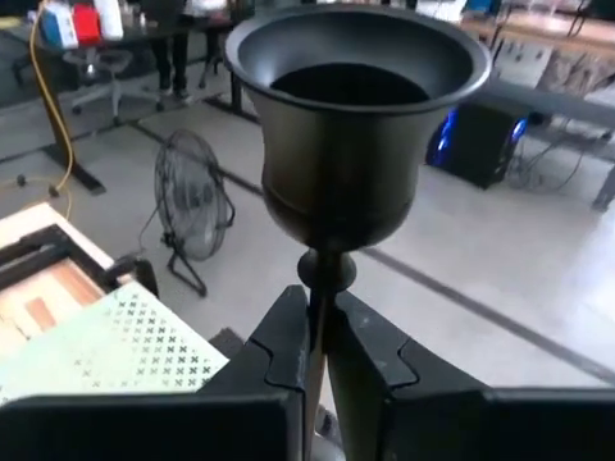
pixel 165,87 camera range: 11 feet
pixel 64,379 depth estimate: 1 foot
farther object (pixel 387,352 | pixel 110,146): pixel 110,146
